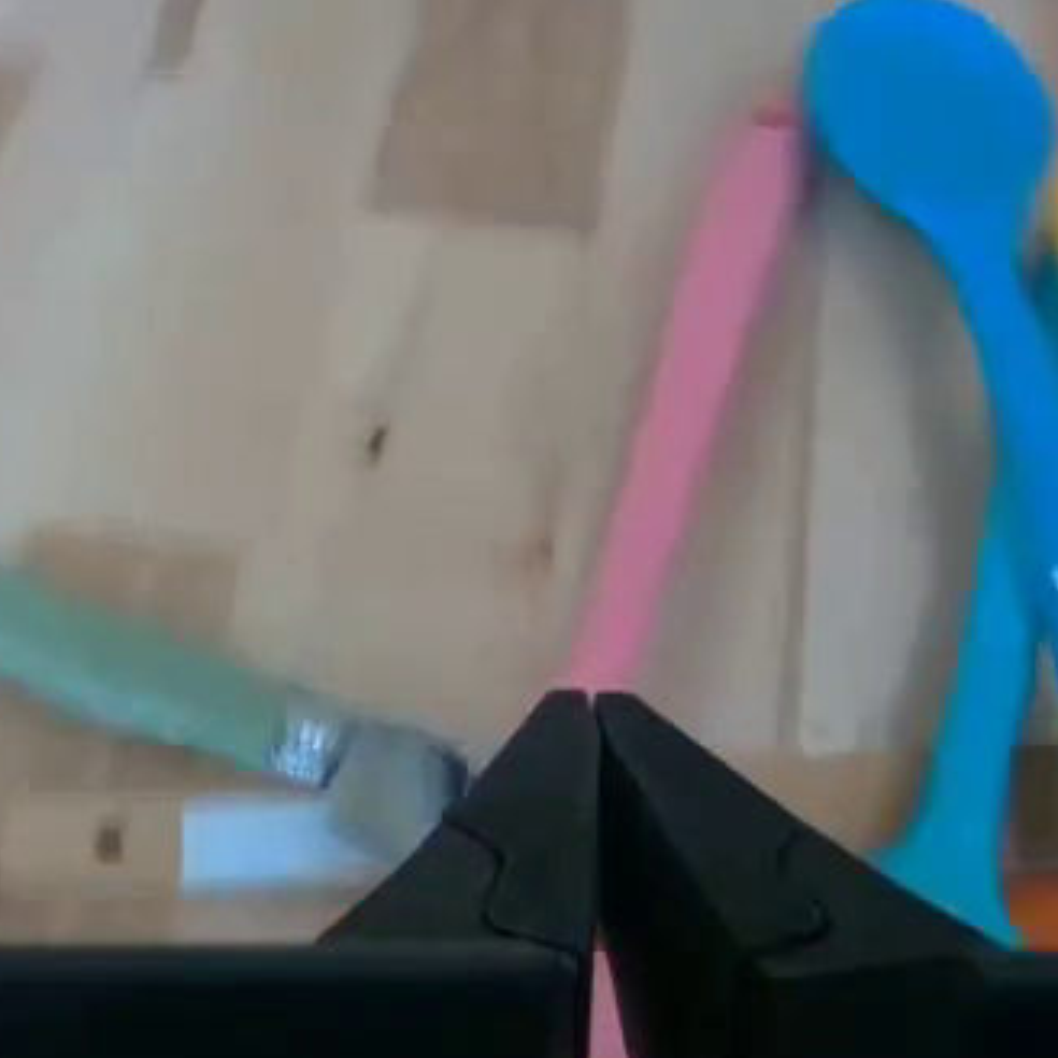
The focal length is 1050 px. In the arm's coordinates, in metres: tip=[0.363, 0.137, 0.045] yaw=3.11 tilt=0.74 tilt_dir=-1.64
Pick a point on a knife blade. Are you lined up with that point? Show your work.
Knife blade: pixel (237, 843)
Going straight down, the gripper lands at: (553, 824)
Offset right in the image ≈ -0.048 m
Offset up in the image ≈ -0.005 m
Image right, in the arm's axes = (cos(yaw), sin(yaw)) = (cos(3.11), sin(3.11)) = (-1.000, 0.032)
Image up, in the arm's axes = (-sin(yaw), cos(yaw)) = (-0.032, -1.000)
Move = offset right * image right + offset up * image up = -0.048 * (-1.000, 0.032) + (-0.005) * (-0.032, -1.000) = (0.048, 0.003) m
Goal = tip + move = (0.363, 0.137) + (0.048, 0.003) = (0.411, 0.140) m
Length of the move = sqrt(0.048^2 + 0.003^2) = 0.048 m
Lined up (within 0.02 m)? 0.048 >= 0.02, so no
